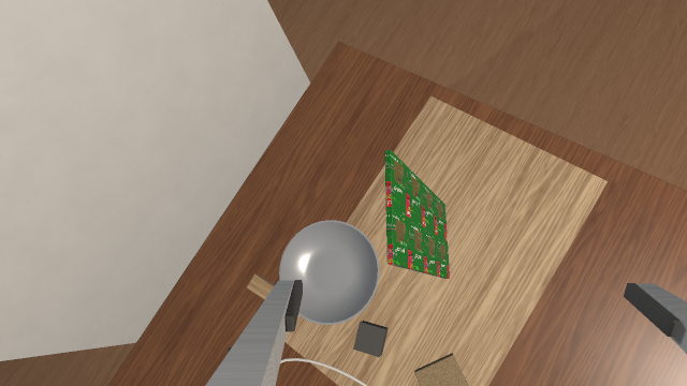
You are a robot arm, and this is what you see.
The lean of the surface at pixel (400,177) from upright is 15 degrees.
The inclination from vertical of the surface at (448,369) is 90 degrees.
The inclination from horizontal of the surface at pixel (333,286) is 0 degrees.
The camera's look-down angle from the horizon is 71 degrees.
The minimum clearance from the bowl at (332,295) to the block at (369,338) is 9 mm.
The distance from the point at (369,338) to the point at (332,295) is 95 mm.
